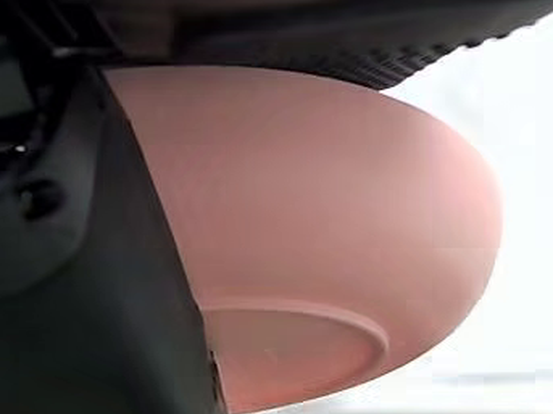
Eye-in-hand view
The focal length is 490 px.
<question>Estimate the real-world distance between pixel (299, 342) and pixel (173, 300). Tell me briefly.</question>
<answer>It's about 5.6 cm.</answer>
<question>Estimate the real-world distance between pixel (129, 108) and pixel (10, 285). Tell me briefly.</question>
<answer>It's about 3.2 cm.</answer>
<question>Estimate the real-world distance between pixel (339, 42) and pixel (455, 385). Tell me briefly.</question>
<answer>It's about 38.6 cm.</answer>
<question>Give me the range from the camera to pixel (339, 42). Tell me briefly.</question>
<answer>6.4 cm.</answer>
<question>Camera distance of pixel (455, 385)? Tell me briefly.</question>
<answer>Pixel (455, 385) sits about 38.9 cm away.</answer>
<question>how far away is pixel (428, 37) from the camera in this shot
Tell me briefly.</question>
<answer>6.4 cm from the camera.</answer>
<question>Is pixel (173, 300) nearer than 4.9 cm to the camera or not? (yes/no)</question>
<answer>no</answer>
